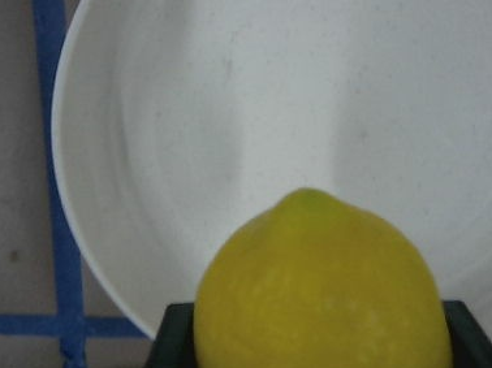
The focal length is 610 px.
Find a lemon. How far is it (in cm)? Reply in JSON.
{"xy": [320, 323], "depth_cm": 11.8}
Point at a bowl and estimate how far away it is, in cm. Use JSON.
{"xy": [398, 9], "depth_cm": 19.8}
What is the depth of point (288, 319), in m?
0.12
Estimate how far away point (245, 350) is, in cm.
12.2
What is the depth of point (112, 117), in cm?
19.6
